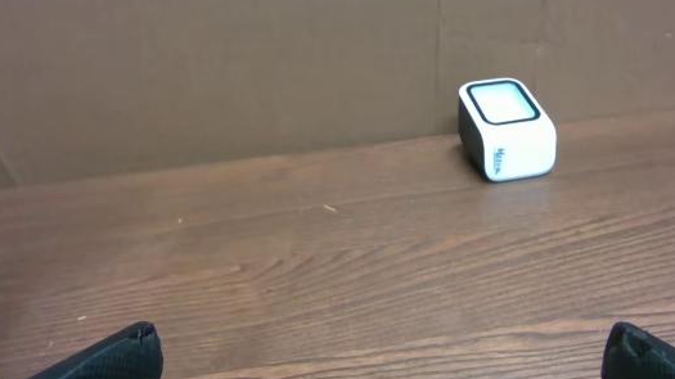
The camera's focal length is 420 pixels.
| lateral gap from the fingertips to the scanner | Right by 5.9 inches |
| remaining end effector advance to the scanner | 15.5 inches |
